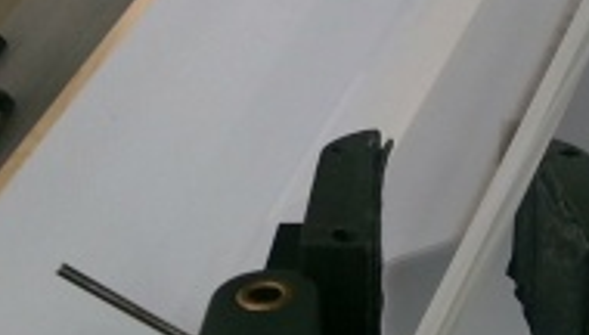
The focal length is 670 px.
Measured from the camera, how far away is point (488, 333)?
237 millimetres

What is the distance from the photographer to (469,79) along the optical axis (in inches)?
12.07

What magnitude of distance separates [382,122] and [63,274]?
0.20 metres

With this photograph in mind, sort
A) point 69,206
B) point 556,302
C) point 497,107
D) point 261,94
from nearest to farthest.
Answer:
point 556,302 → point 497,107 → point 261,94 → point 69,206

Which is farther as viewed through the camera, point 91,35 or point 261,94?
point 91,35

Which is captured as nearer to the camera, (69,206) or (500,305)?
(500,305)

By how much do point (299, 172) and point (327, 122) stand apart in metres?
0.03

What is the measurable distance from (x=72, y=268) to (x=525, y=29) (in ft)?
0.89

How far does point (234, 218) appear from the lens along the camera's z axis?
34.0 cm

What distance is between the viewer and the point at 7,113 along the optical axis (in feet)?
6.04

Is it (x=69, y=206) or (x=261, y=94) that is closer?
(x=261, y=94)

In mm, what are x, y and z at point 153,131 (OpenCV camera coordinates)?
(-83, -22, 416)

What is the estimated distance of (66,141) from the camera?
46.1 cm

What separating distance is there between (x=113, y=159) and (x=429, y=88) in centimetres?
20.5

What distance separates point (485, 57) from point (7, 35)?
206.0 cm

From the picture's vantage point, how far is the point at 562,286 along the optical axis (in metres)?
0.08

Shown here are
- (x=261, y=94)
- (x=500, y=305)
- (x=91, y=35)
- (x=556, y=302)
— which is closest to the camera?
(x=556, y=302)

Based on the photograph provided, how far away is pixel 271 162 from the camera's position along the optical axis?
0.35 metres

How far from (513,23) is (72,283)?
0.874ft

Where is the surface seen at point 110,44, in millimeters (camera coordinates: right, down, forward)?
(-139, -94, 533)

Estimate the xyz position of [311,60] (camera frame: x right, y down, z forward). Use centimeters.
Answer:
(1.1, -6.0, 37.5)

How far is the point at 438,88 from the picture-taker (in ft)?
1.03

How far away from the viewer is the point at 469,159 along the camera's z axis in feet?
0.93
